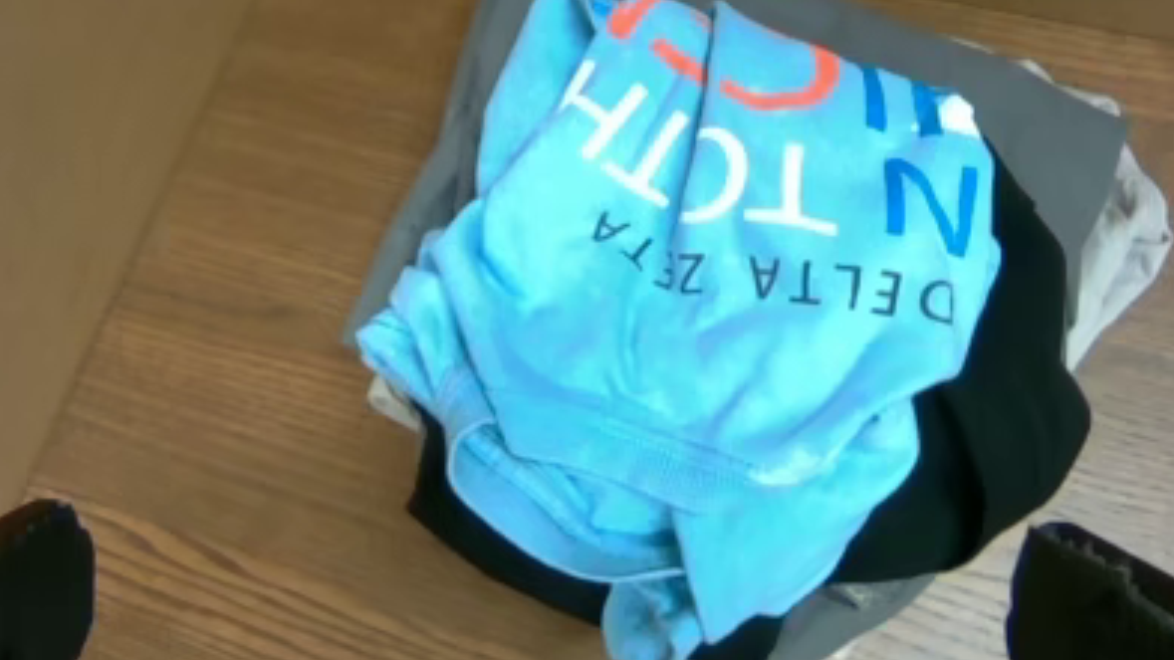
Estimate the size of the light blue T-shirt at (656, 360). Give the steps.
True span ≈ 20.3 cm
Endpoints: (550, 564), (818, 51)
Span in pixels = sqrt((818 - 550)^2 + (564 - 51)^2) = 579 px
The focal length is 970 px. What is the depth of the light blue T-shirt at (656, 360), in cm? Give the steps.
Depth = focal length * true span / span in pixels = 970 * 20.3 / 579 = 34.0 cm
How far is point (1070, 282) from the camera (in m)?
0.383
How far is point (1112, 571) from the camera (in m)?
0.080
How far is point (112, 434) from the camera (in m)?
0.502
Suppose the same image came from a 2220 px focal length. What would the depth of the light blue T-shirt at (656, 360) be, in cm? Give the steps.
Depth = focal length * true span / span in pixels = 2220 * 20.3 / 579 = 77.8 cm
